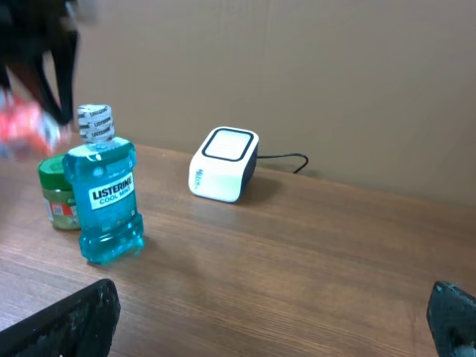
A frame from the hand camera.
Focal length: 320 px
> If the mouthwash bottle near (99, 163) were slid sideways to the nearer side edge of the photo, which edge would it reach, right or left?
left
> In photo terms, if a rope tied to the green-lidded jar is pulled leftwards, does the green-lidded jar move toward the centre or away from the centre?
away from the centre
> Should someone behind the camera, looking the same way, grab the green-lidded jar with their right or left hand to avoid reaching across their body?
left
